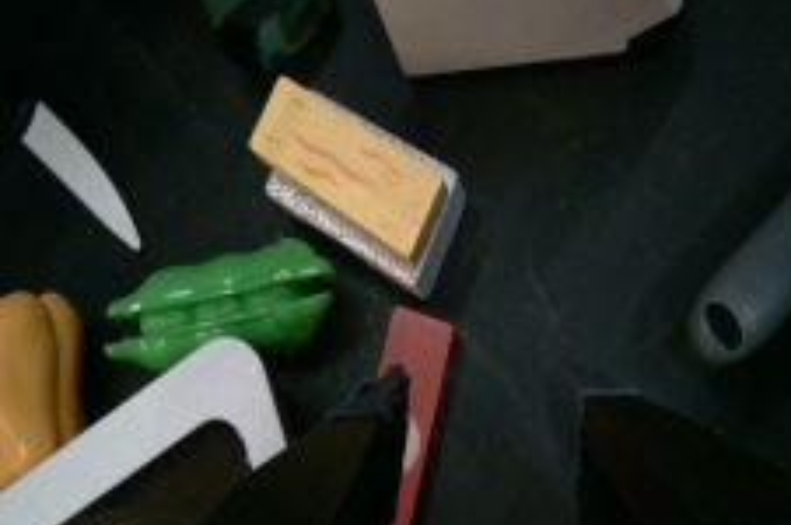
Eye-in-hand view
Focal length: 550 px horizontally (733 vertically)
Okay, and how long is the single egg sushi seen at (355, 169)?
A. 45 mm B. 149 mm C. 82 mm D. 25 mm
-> C
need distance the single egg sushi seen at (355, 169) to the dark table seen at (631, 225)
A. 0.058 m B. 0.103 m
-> B
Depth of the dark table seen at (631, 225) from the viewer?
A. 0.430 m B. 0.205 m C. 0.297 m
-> B
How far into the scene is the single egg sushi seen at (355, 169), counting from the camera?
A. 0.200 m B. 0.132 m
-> A
